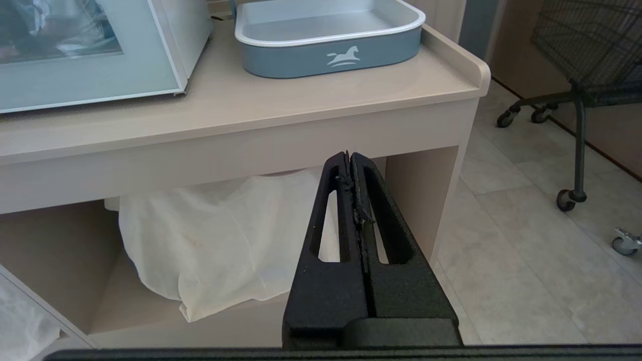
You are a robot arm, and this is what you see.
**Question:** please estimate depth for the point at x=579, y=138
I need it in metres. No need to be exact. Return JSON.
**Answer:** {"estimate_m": 1.3}

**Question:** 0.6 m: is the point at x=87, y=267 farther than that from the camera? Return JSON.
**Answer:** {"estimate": true}

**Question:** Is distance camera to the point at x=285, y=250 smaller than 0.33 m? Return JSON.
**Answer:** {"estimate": false}

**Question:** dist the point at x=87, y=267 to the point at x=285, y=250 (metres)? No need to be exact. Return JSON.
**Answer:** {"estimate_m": 0.5}

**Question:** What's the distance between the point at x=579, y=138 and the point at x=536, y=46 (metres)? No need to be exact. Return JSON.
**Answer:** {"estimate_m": 0.6}

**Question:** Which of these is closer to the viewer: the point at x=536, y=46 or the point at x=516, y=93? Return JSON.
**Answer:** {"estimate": "point at x=536, y=46"}

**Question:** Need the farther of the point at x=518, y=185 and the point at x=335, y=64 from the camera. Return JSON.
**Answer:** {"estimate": "point at x=518, y=185"}

